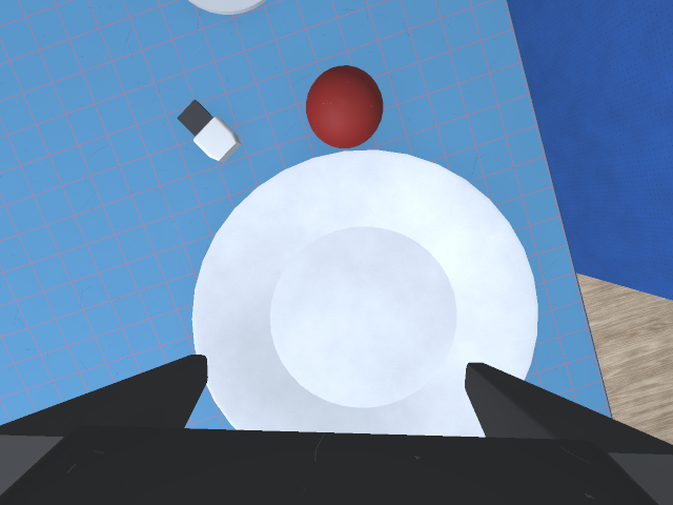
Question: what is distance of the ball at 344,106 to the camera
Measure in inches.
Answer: 8 in.

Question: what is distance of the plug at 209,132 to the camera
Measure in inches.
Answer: 10 in.

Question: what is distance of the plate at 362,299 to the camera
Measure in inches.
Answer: 11 in.

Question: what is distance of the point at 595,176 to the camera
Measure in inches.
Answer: 29 in.

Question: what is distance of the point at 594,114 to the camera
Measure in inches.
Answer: 27 in.

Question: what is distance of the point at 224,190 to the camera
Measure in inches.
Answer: 11 in.

